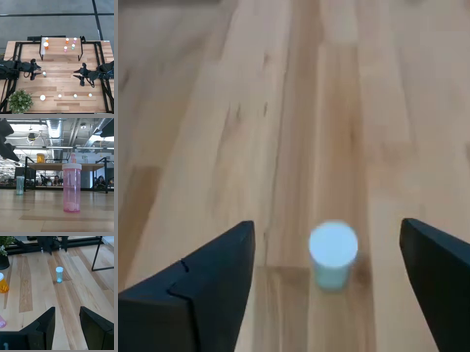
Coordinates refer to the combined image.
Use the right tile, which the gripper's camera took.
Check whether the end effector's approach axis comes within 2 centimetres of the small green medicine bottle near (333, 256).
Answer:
no
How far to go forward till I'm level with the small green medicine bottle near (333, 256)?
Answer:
roughly 4.5 centimetres
